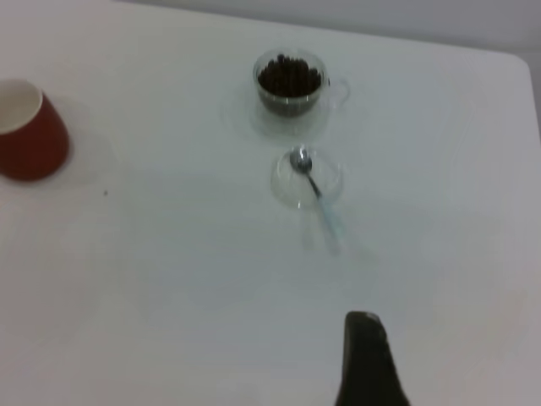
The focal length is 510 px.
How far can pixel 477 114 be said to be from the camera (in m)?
0.650

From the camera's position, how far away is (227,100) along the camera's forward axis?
649 millimetres

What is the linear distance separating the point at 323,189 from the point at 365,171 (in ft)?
0.189

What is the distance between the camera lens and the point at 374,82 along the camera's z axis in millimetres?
672

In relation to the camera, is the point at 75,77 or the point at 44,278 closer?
the point at 44,278

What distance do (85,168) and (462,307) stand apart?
0.433 meters

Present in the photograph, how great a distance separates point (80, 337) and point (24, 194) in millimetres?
181

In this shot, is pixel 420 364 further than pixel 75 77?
No

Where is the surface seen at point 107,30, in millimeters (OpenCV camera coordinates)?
(-215, -242, 703)

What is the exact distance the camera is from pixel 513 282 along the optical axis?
0.535m

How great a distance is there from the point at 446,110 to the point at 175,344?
434mm

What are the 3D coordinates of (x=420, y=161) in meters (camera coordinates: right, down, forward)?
(0.182, -0.056, 0.610)

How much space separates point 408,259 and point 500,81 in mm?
302

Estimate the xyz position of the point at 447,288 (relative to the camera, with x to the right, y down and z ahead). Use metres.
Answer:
(0.185, 0.083, 0.530)

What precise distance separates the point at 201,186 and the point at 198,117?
10.0 centimetres

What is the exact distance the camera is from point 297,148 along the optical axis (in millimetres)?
613

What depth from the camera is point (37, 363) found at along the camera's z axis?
1.572 ft

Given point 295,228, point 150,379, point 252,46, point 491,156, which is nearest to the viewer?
point 150,379

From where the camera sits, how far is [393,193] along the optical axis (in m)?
0.586

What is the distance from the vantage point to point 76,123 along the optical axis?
0.621 metres

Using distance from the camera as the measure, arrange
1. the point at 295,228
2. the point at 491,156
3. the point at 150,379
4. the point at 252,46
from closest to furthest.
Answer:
1. the point at 150,379
2. the point at 295,228
3. the point at 491,156
4. the point at 252,46

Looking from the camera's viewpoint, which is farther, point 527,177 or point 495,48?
point 495,48

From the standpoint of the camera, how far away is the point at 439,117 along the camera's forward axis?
0.646 m
